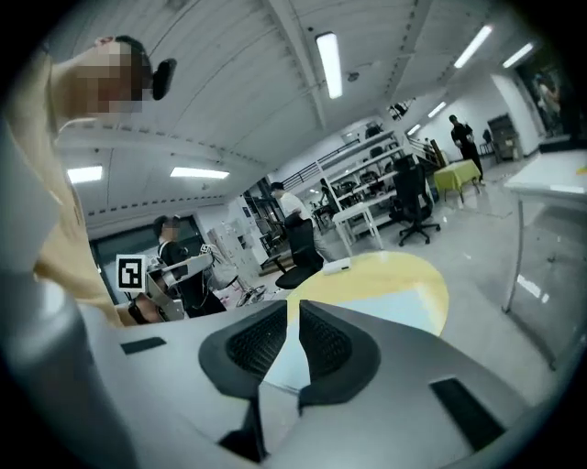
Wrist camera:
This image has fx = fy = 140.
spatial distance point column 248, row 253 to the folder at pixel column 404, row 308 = 3.80 metres
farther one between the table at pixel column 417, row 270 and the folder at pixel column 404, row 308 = the table
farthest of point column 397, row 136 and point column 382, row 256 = point column 397, row 136
